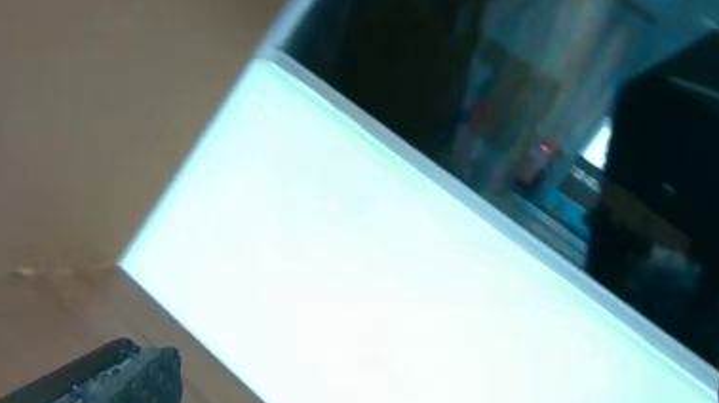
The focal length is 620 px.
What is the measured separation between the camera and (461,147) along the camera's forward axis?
0.863m

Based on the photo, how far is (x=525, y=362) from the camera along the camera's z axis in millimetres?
726

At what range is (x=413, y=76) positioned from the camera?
88.9 centimetres

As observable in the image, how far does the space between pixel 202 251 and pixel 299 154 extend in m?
0.189

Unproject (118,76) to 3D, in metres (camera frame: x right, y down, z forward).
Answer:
(-0.256, -0.136, 0.704)

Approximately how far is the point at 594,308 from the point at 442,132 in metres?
0.324

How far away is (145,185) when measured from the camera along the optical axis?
33.88 inches

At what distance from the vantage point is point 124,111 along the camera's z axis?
2.437 feet

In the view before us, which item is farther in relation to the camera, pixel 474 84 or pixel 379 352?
pixel 474 84

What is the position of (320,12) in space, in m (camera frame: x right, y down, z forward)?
(-0.055, -0.279, 0.910)

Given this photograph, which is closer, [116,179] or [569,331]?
[569,331]

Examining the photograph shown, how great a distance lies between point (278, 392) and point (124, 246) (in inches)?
11.56

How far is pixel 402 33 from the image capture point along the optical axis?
89.6 cm

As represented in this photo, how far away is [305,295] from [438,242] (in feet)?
0.621

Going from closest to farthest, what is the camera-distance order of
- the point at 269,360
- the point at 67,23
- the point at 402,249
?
the point at 67,23, the point at 402,249, the point at 269,360

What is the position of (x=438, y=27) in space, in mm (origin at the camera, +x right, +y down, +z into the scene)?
(116, -254, 881)

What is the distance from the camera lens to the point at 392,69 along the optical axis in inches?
35.38

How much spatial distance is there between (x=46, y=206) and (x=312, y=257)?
0.305 meters

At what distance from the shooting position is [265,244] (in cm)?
84.8

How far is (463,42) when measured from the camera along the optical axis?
868 mm

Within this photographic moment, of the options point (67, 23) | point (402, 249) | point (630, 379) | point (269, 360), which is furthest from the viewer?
point (269, 360)

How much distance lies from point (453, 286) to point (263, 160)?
0.304 meters
